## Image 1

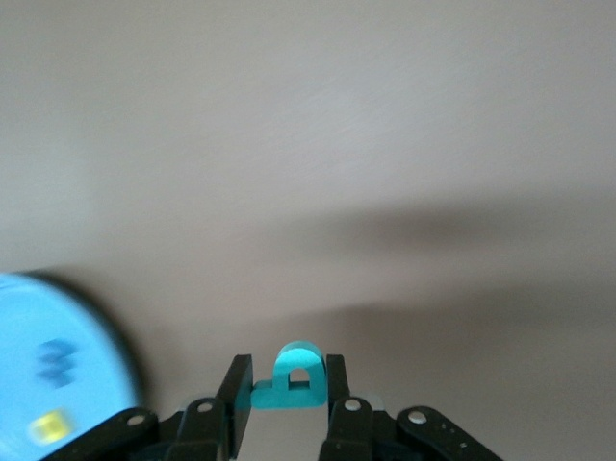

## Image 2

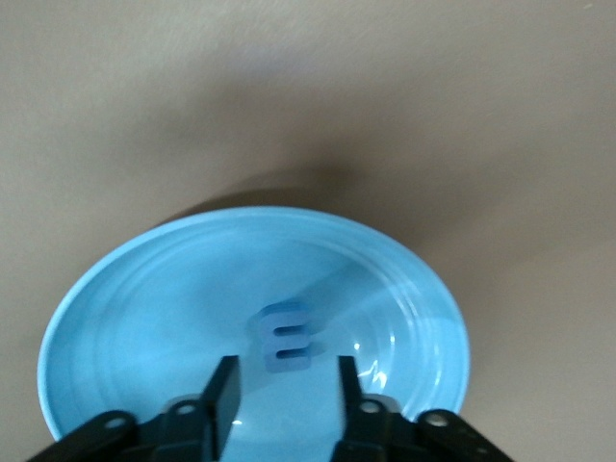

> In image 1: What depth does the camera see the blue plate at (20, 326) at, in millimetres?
303 mm
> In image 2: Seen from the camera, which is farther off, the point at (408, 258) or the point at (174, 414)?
the point at (408, 258)
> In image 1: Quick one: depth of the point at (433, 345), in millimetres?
241 mm
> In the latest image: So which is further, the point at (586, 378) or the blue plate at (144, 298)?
the point at (586, 378)
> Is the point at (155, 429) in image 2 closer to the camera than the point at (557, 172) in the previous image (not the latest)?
yes
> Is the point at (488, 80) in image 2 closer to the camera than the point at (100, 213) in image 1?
yes
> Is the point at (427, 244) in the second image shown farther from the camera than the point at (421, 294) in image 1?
no
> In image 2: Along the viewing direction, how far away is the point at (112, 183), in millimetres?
152 mm
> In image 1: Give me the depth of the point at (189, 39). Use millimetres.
237 mm
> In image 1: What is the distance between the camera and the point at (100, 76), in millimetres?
254 mm
